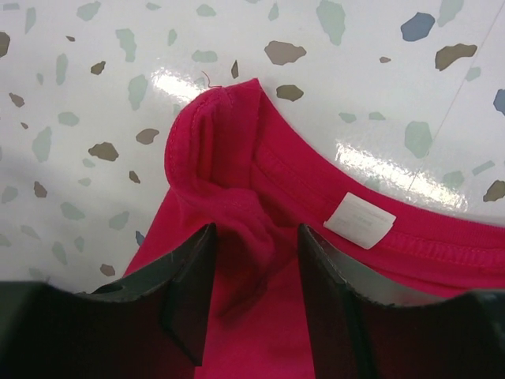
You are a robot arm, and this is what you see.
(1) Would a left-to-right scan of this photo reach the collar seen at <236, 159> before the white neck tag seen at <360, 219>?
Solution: yes
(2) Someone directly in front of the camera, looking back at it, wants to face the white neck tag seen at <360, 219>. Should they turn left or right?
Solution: left
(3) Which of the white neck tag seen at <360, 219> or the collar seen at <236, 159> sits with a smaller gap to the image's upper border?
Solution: the collar
